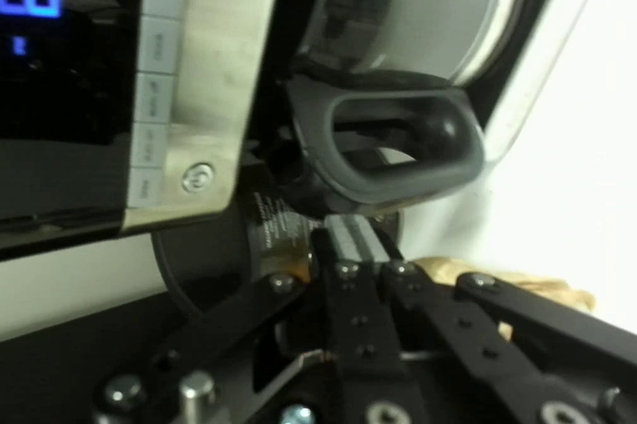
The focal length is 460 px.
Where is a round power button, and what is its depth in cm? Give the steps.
Pixel: (198, 176)
Endpoints: (182, 177), (213, 177)
Apparent size = 213 − 182 = 31 px
Actual size ≈ 1.3 cm
Depth = focal length × actual size / apparent size = 460 × 1.3 / 31 = 19.3 cm
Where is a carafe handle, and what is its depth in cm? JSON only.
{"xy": [408, 174], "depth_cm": 23.5}
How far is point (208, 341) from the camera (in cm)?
9.9
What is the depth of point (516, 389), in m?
0.079
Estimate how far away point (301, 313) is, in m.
0.120
